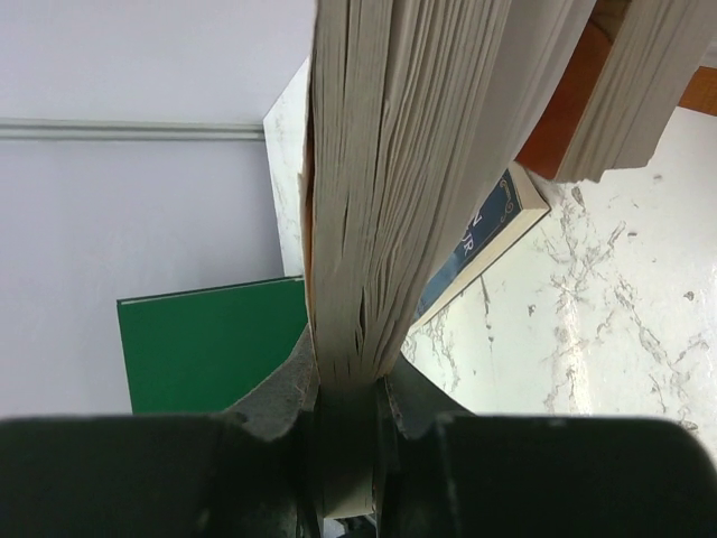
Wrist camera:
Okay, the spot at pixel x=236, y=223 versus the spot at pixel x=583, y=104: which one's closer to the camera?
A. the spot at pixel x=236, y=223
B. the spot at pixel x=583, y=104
B. the spot at pixel x=583, y=104
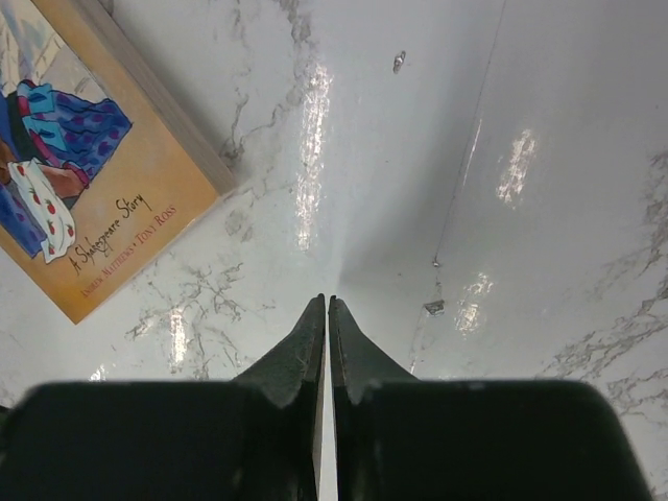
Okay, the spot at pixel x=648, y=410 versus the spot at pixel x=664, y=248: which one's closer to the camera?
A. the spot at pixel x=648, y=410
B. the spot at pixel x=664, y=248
B. the spot at pixel x=664, y=248
